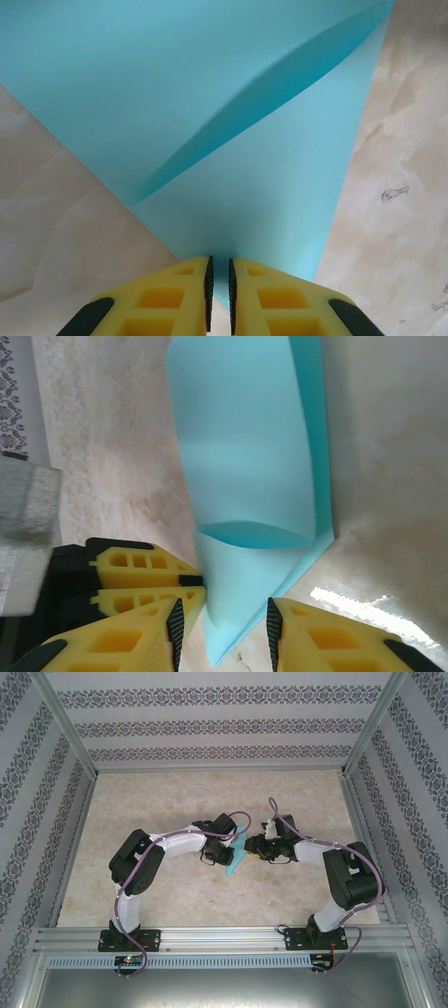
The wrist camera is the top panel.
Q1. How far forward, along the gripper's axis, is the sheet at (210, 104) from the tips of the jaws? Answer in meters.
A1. 0.018 metres

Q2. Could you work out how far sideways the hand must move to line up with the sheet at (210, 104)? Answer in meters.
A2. 0.004 metres left

